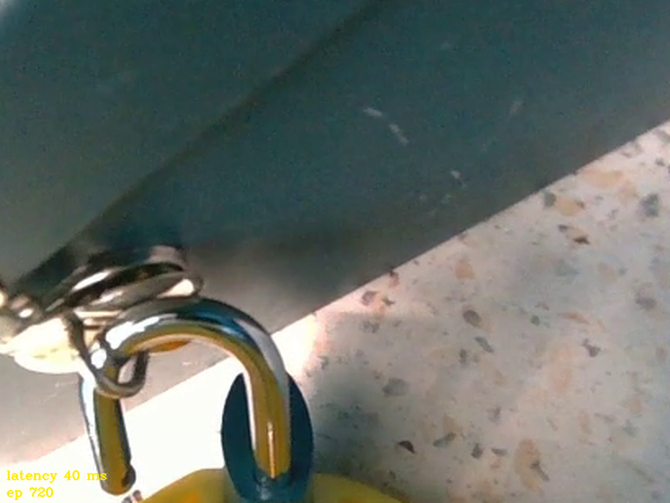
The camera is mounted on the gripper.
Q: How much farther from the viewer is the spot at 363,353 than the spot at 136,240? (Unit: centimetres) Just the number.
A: 3.5
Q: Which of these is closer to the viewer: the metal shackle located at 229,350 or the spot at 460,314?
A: metal shackle located at 229,350
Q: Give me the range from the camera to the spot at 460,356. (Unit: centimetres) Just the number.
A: 8.8
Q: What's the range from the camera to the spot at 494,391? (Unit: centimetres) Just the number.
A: 8.6
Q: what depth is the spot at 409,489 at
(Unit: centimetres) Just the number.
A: 9.0
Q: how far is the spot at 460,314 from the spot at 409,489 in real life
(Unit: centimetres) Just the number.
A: 2.6
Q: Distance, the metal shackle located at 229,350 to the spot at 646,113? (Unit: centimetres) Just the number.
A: 5.3
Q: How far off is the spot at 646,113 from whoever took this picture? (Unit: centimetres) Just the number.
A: 7.6
